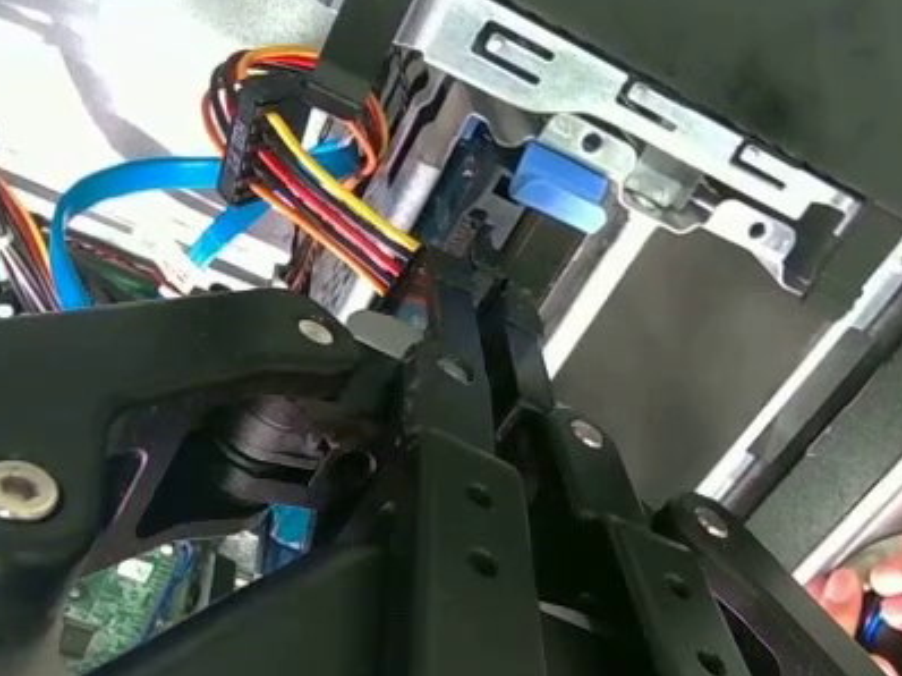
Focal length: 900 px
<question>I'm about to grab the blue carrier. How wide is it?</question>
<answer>1.1 centimeters</answer>
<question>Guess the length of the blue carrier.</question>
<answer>1.8 centimeters</answer>
